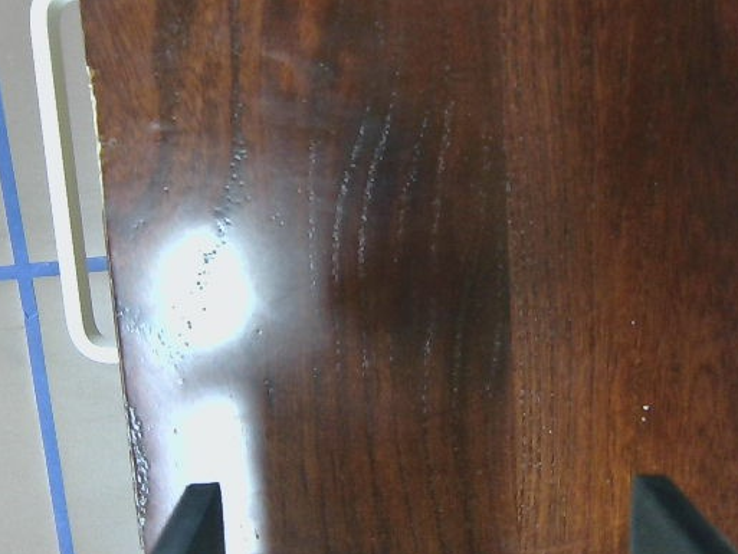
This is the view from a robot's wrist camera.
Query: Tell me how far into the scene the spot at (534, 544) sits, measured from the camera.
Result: About 26.4 centimeters.
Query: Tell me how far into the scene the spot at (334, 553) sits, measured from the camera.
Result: About 26.5 centimeters.
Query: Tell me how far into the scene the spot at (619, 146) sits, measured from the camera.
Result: About 24.0 centimeters.
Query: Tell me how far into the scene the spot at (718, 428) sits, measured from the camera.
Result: About 25.7 centimeters.
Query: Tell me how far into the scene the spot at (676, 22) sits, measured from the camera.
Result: About 23.3 centimeters.
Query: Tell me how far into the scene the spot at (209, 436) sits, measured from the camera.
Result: About 25.7 centimeters.
